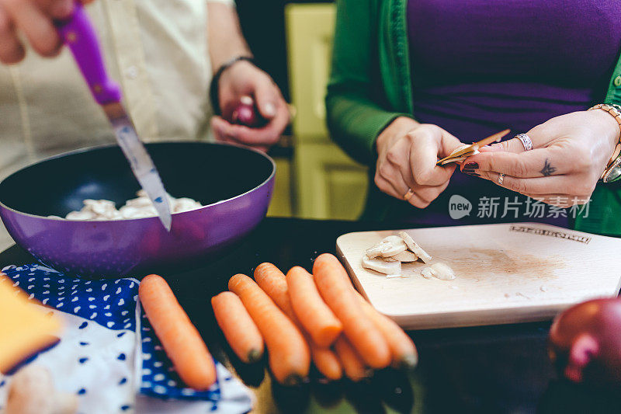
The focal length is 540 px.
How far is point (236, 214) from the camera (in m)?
0.647
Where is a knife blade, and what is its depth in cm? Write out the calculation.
Position in the image: (139, 160)
Opposite edges: (111, 104), (170, 227)
Size in pixels = sqrt((170 - 111)^2 + (227 - 104)^2) = 136 px
True size ≈ 14.3 cm
Distance = focal length * true size / size in pixels = 540 * 14.3 / 136 = 56.8 cm
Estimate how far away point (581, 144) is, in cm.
62.7
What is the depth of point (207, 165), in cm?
84.2
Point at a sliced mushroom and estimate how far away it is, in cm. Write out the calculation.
Position in the image: (382, 266)
Opposite edges: (362, 261), (400, 269)
Size in pixels = sqrt((400 - 362)^2 + (269 - 261)^2) = 39 px
True size ≈ 4.6 cm
Distance = focal length * true size / size in pixels = 540 * 4.6 / 39 = 63.7 cm
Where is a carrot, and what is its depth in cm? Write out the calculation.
Position in the image: (284, 302)
Opposite edges: (259, 265), (337, 378)
Size in pixels = sqrt((337 - 259)^2 + (378 - 265)^2) = 137 px
True size ≈ 15.3 cm
Distance = focal length * true size / size in pixels = 540 * 15.3 / 137 = 60.3 cm
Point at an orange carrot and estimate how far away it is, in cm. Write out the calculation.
Position in the image: (350, 311)
Opposite edges: (317, 257), (383, 367)
Size in pixels = sqrt((383 - 317)^2 + (367 - 257)^2) = 128 px
True size ≈ 12.9 cm
Distance = focal length * true size / size in pixels = 540 * 12.9 / 128 = 54.4 cm
